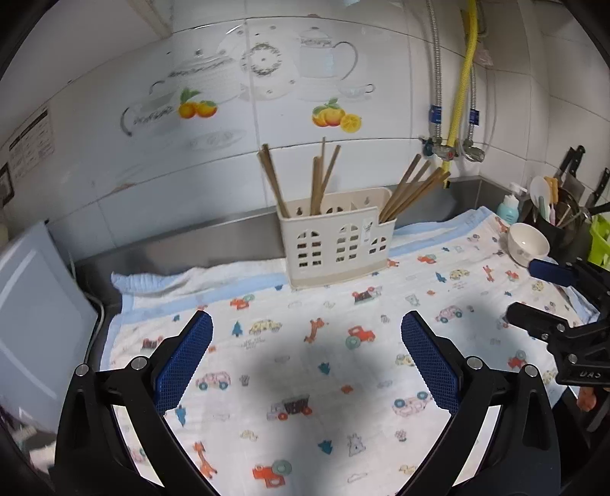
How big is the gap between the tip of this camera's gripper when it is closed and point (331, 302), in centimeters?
25.6

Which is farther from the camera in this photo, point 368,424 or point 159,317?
point 159,317

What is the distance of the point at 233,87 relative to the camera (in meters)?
0.301

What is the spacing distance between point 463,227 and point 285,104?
51.7cm

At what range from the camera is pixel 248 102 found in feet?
1.063

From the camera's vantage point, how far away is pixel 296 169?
41.6 centimetres

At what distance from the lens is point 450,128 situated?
450 mm

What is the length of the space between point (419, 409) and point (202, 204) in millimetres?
463

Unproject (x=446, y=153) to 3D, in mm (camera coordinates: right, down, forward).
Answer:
(297, -198, 411)

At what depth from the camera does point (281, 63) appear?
301 millimetres

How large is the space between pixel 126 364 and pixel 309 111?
1.762 feet

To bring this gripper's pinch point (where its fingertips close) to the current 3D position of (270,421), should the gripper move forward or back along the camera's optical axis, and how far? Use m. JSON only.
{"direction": "forward", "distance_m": 0.090}

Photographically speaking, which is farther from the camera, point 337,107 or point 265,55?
point 337,107

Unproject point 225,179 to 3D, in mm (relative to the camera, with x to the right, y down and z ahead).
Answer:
(-142, -118, 382)

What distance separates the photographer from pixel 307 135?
387 millimetres

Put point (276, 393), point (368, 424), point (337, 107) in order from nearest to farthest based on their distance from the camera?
point (368, 424), point (276, 393), point (337, 107)

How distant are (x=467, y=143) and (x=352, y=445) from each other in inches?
26.17

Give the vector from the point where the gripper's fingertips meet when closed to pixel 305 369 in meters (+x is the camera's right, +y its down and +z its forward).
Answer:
(-0.001, 0.128, 0.150)

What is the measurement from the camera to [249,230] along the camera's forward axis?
16.40 inches

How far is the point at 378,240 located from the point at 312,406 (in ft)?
0.914

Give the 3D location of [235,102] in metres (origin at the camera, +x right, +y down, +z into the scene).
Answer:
(-0.116, -0.233, 0.317)

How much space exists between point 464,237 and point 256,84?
1.857ft

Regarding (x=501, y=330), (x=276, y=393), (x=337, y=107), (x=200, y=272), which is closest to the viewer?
(x=276, y=393)

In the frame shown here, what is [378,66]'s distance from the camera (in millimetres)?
341

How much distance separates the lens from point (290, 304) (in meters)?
0.379

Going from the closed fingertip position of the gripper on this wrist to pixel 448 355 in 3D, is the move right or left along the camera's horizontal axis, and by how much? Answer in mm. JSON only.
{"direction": "right", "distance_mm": 53}

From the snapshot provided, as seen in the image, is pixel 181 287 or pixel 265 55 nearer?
pixel 265 55
